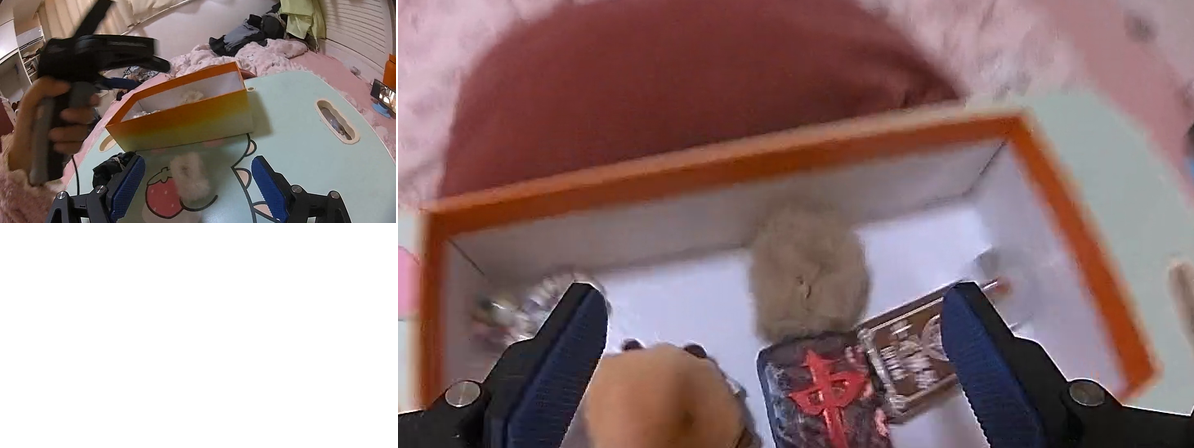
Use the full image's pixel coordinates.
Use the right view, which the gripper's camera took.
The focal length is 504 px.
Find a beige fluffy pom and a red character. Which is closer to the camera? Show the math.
Beige fluffy pom: at (810, 278), depth ≈ 17.4 cm
Red character: at (827, 414), depth ≈ 14.7 cm
Comparison: 14.7 < 17.4
Closer to the camera: red character
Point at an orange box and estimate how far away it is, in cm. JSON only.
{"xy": [1083, 246], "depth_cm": 15.4}
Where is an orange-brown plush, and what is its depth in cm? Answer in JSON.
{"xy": [663, 418], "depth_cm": 13.4}
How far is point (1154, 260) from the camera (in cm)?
20.9
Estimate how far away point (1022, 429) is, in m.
0.07
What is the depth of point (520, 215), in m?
0.15
